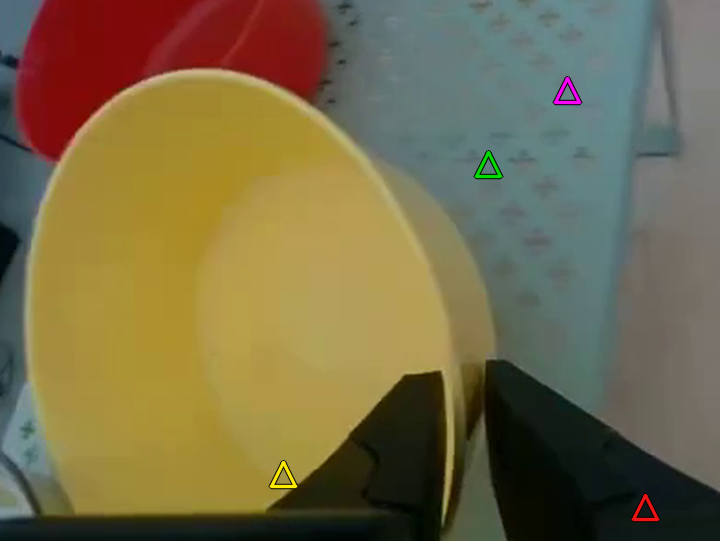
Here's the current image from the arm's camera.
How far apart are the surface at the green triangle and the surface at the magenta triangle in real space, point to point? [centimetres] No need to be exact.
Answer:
About 3 cm.
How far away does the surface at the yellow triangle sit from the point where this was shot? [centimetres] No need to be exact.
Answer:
About 15 cm.
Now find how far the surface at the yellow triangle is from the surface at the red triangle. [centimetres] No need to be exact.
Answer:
About 11 cm.
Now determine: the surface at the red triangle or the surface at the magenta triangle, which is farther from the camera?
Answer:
The surface at the magenta triangle.
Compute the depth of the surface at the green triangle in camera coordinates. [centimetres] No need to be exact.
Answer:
About 17 cm.
